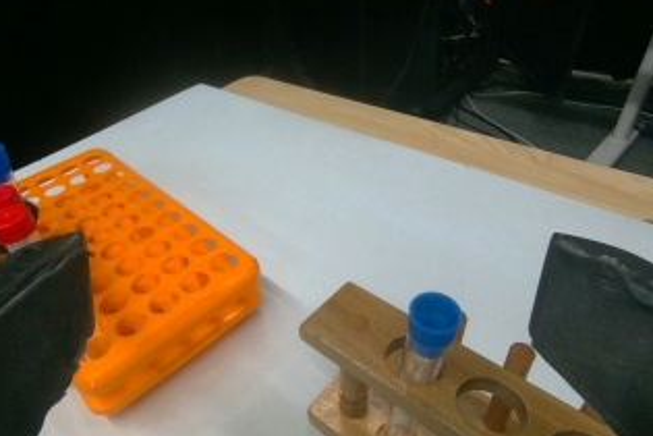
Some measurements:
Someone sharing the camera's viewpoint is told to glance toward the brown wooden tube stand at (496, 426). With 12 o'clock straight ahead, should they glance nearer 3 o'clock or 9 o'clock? 3 o'clock
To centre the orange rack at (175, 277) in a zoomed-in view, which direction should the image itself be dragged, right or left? right
